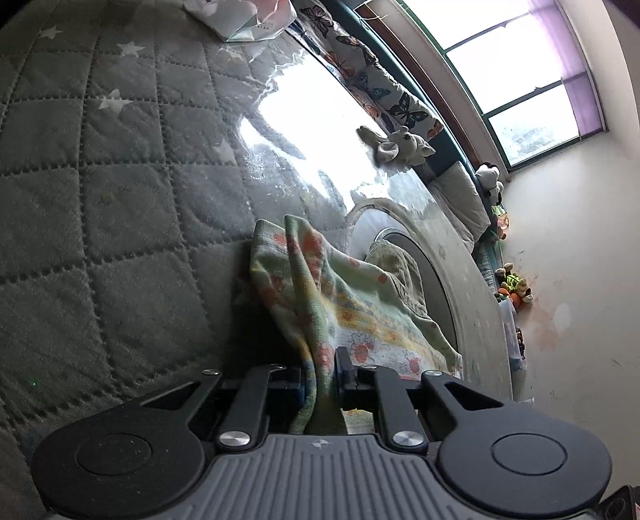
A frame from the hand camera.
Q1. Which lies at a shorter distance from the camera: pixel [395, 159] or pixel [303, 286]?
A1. Pixel [303, 286]

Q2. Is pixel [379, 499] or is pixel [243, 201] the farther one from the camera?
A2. Pixel [243, 201]

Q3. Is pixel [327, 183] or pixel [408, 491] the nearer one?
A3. Pixel [408, 491]

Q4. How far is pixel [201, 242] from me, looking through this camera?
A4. 14.4 cm

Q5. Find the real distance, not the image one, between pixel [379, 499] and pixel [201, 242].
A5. 13.9 cm

